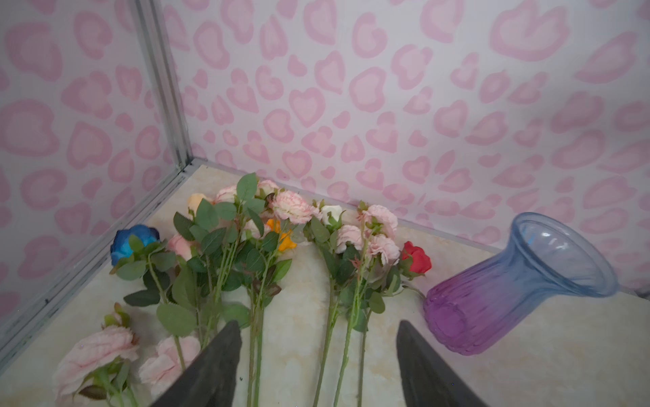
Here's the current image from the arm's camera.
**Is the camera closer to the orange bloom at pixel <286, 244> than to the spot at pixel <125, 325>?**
Nope

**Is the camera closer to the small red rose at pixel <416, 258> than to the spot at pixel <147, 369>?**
Nope

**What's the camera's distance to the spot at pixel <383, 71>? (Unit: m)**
The distance from the camera to the spot at pixel <383, 71> is 0.393m.

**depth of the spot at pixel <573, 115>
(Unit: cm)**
Measured from the camera, the spot at pixel <573, 115> is 37.5cm away.

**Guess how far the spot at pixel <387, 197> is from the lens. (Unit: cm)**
The range from the camera to the spot at pixel <387, 197> is 55.2cm.

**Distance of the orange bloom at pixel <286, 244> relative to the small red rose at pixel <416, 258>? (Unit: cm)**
The distance of the small red rose at pixel <416, 258> from the orange bloom at pixel <286, 244> is about 24.7cm.

